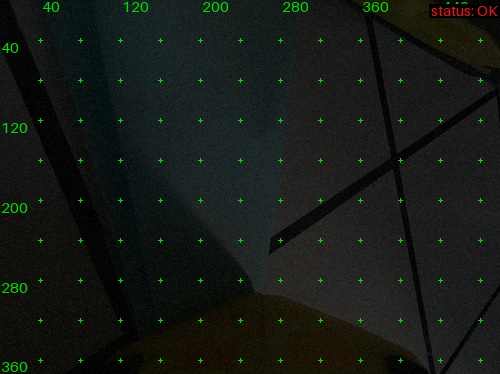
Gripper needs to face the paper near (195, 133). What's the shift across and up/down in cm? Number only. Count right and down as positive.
[-1.3, -4.4]

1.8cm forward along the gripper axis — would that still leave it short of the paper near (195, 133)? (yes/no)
no

